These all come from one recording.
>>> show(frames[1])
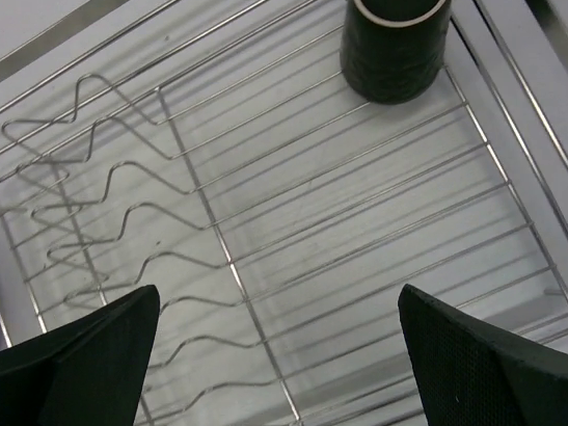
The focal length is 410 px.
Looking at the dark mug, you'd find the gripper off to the left in this shot.
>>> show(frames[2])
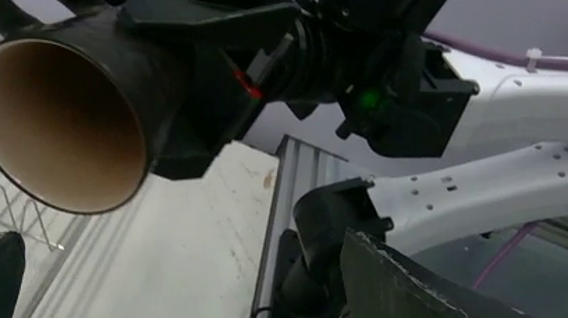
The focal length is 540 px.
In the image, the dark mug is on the left.
